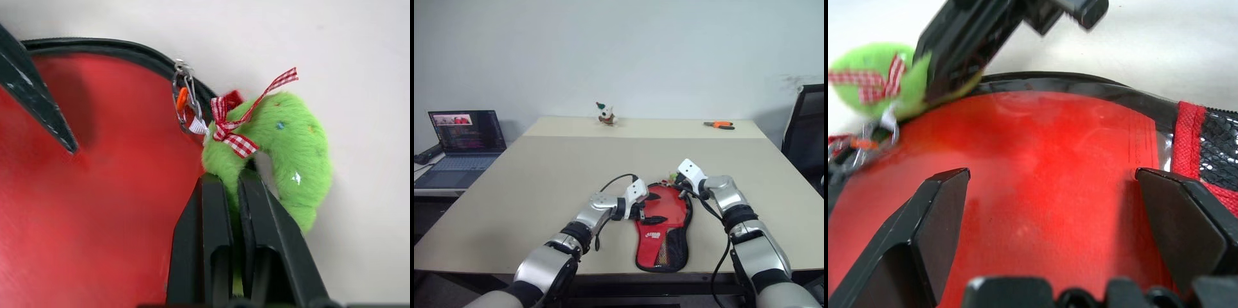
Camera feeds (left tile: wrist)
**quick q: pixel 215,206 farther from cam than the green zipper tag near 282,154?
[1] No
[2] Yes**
[1] No

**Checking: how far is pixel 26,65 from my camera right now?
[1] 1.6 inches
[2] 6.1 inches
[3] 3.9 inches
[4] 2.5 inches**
[3] 3.9 inches

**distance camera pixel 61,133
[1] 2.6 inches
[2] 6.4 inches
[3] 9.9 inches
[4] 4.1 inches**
[4] 4.1 inches

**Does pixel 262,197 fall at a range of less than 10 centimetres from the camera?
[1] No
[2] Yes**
[2] Yes

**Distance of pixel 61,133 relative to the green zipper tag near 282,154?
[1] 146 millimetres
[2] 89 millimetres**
[2] 89 millimetres

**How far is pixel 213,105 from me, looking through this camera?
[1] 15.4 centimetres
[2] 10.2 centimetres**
[2] 10.2 centimetres

